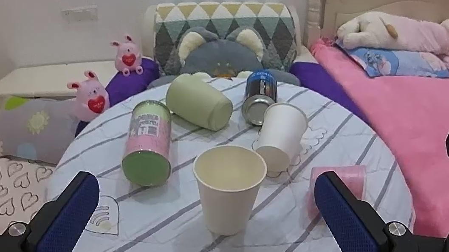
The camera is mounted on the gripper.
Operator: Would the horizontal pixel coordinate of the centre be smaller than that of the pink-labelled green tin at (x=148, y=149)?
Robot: no
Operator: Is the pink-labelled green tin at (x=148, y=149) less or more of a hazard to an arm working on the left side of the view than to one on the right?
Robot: more
